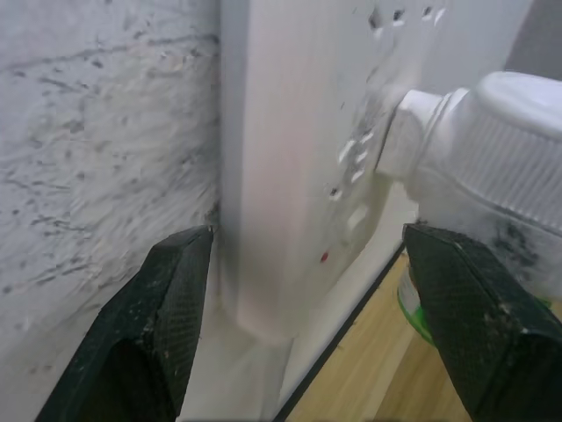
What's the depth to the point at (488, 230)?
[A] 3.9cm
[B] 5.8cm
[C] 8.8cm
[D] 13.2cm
C
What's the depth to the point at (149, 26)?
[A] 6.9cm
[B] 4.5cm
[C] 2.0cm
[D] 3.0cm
A
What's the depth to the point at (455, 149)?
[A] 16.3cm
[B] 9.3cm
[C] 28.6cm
B
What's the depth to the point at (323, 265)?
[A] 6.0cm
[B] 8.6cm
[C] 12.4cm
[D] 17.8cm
C
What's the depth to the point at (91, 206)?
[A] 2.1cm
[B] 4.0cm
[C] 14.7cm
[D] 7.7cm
D
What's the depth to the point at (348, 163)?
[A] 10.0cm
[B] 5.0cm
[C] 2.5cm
A
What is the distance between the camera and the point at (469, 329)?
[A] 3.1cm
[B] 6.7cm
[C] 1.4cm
B
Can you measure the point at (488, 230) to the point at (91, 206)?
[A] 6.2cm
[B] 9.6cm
B
